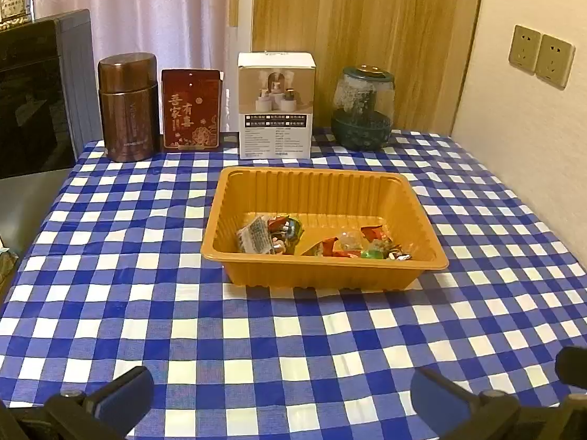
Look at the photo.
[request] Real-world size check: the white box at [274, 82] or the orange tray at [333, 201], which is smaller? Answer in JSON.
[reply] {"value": "white box"}
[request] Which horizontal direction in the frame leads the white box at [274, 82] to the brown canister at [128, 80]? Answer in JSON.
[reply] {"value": "left"}
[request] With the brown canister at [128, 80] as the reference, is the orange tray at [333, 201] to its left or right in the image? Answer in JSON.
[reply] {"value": "right"}
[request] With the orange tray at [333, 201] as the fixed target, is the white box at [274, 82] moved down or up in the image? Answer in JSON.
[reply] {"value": "down"}
